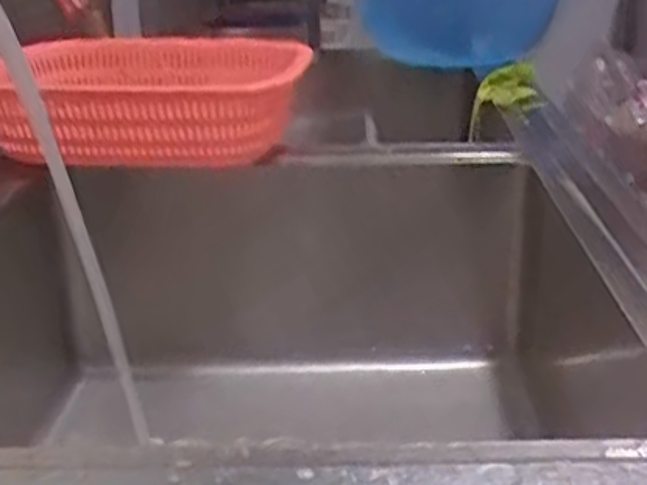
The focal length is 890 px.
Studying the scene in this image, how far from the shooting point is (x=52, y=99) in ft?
2.905

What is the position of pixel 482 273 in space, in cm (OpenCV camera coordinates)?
(18.1, 3.5, 100.4)

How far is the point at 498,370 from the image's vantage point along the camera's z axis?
994 millimetres

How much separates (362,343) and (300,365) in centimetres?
12.1

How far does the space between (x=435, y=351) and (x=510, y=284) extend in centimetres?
11.4

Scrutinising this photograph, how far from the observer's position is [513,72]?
1.256 meters

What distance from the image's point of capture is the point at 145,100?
0.927m

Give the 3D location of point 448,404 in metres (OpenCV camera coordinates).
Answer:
(0.138, 0.179, 0.979)

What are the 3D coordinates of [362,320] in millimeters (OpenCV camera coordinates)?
(49, 97, 1111)

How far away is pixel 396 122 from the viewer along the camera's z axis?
157.3cm

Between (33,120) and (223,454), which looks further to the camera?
(33,120)

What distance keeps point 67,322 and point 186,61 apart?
0.340m

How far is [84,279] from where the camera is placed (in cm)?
93.5

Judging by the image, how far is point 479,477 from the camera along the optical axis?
419 mm

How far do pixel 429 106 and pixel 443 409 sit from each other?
2.642 feet

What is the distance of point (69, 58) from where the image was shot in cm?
111.3

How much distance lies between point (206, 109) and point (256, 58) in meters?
0.217

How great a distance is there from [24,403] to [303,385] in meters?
0.312

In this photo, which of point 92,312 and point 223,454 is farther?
point 92,312

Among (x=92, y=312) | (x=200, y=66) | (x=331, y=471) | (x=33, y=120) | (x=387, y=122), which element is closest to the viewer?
(x=331, y=471)

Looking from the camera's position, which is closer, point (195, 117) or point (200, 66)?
point (195, 117)

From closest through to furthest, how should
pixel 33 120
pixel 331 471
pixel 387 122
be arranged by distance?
pixel 331 471, pixel 33 120, pixel 387 122

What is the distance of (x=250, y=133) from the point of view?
0.945 meters
